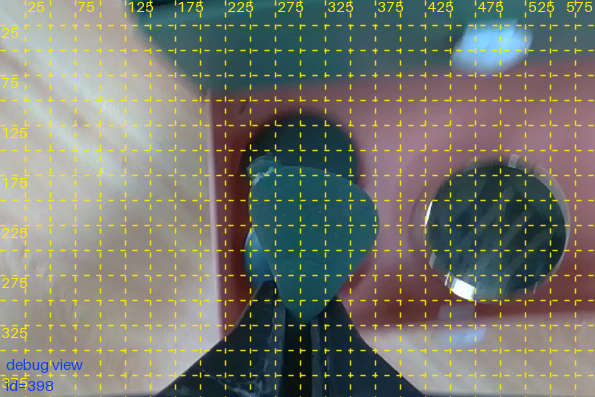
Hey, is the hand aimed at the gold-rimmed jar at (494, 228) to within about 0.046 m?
No
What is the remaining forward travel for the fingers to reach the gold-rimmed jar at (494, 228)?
0.066 m
